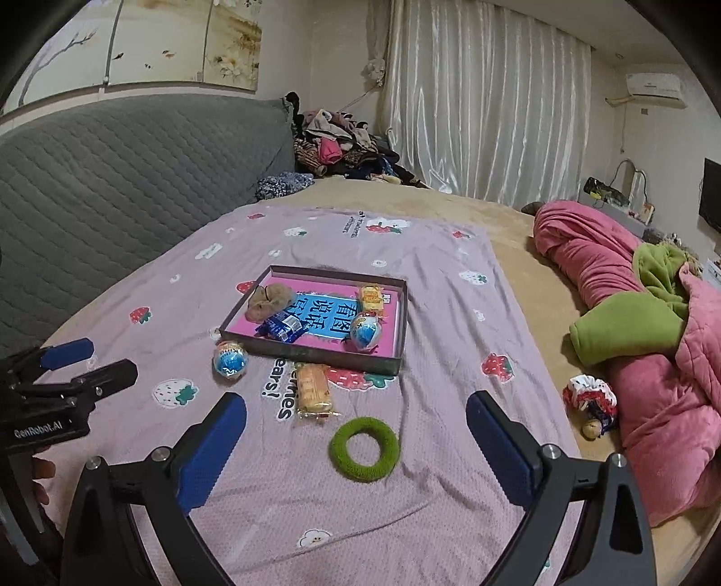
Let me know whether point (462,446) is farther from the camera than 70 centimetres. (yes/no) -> No.
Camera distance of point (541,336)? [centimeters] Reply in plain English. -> I'd say 49.3 centimetres.
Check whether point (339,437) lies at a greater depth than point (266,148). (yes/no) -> No.
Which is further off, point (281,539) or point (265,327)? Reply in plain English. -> The farther one is point (265,327).
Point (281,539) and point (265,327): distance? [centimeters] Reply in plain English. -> 33.6 centimetres or so.
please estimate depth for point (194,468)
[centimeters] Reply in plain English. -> It's roughly 6.4 centimetres from the lens.
